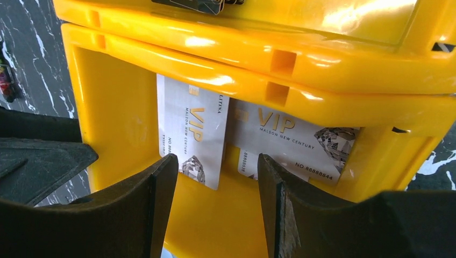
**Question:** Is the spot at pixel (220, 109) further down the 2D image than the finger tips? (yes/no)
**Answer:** No.

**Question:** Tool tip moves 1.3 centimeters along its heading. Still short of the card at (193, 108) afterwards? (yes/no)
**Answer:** yes

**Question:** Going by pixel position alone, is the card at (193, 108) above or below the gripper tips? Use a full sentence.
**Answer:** In the image, the card at (193, 108) is above the gripper tips.

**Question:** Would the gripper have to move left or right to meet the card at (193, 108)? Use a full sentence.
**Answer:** To center on the card at (193, 108), the arm must translate left.

